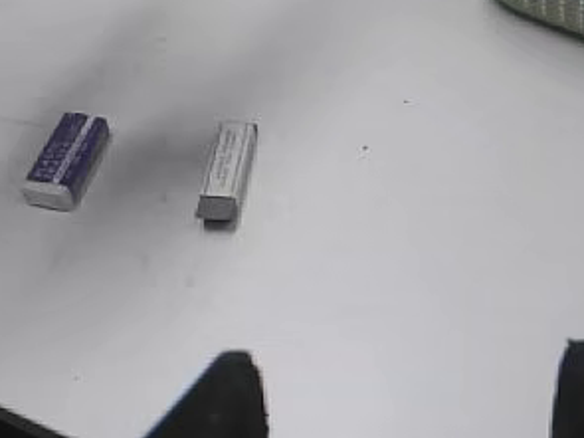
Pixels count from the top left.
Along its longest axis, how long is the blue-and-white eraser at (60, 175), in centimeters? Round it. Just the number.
5

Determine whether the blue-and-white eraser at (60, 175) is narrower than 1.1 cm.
No

